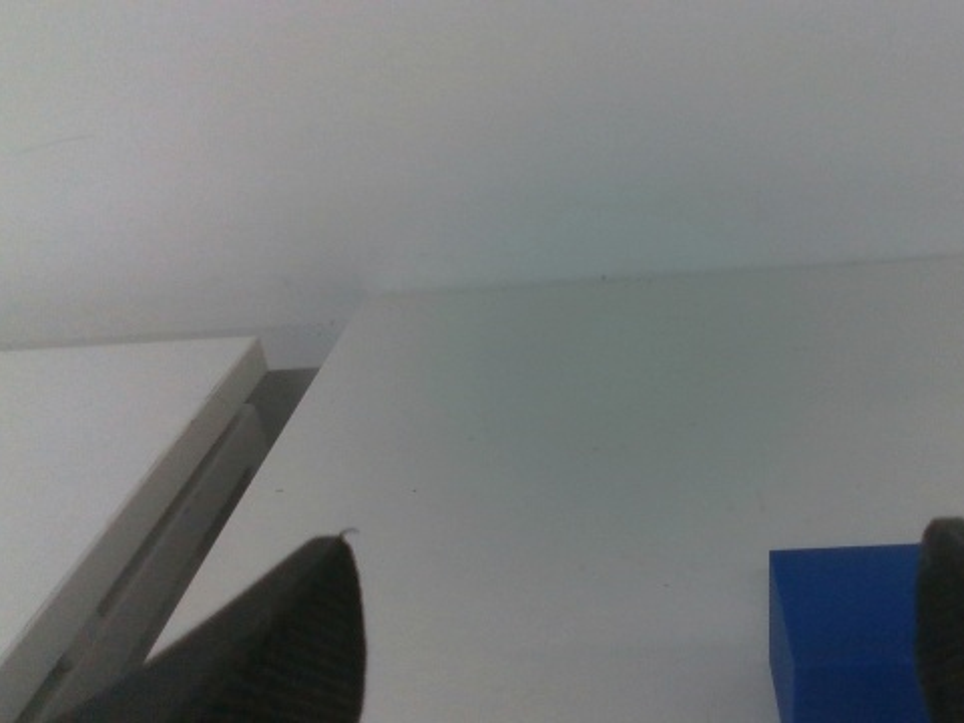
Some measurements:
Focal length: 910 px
**How far must the end effector move forward until its tips are level with the blue cube at (846,631)? (in cm)**
12.6cm

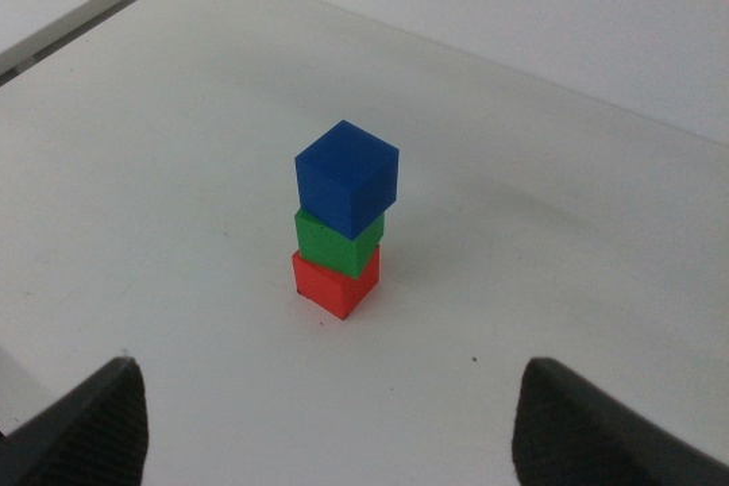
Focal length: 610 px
**How far must the end effector move forward until its tips are level with the blue cube at (347,170)? (in cm)**
28.0cm

